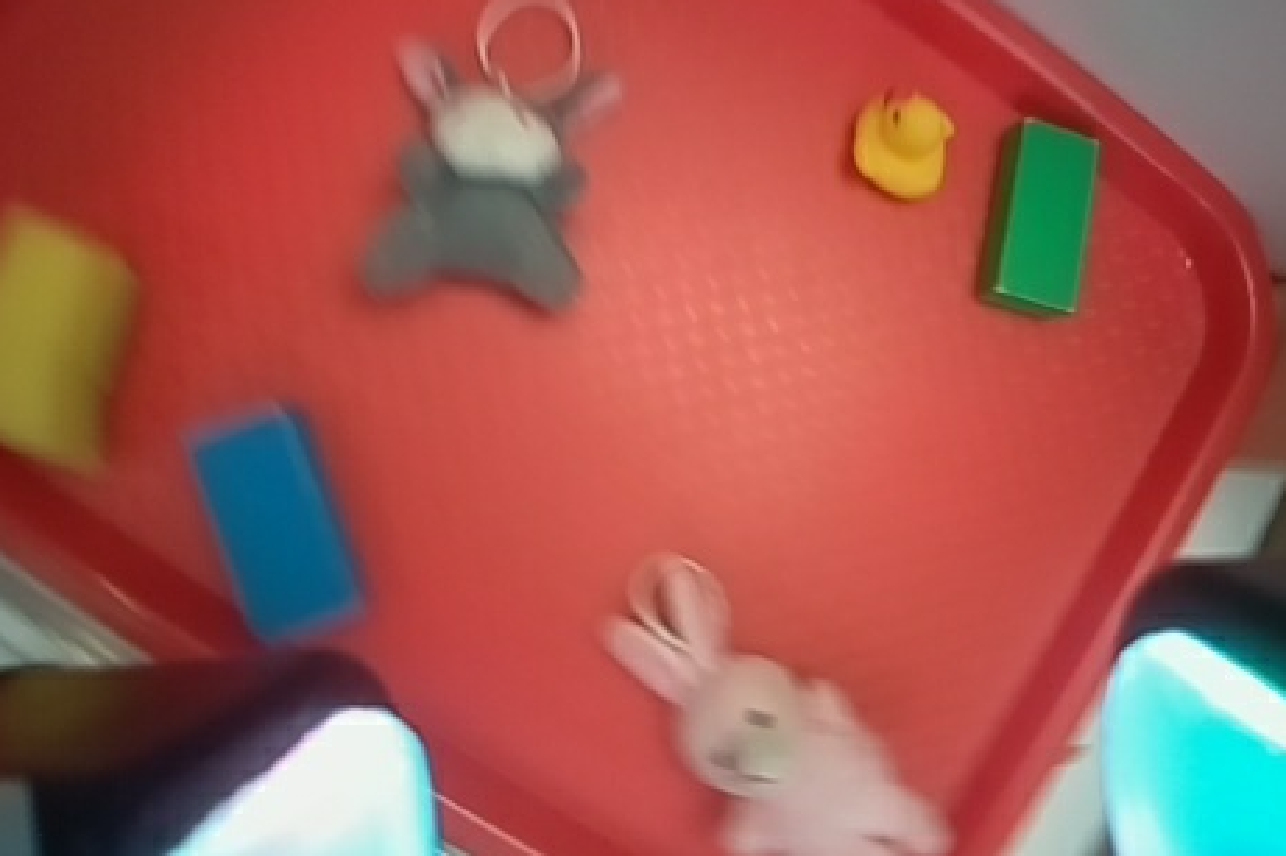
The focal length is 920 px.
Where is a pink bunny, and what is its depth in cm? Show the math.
Location: (776, 740)
Opposite edges: (707, 782), (828, 683)
Apparent size = √((828 − 707)² + (782 − 683)²) = 156 px
True size ≈ 4.3 cm
Distance from the camera = focal length × true size ÷ apparent size = 920 × 4.3 ÷ 156 = 25.4 cm
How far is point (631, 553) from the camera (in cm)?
27.8
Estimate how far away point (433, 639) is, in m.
0.264
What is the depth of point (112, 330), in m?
0.244
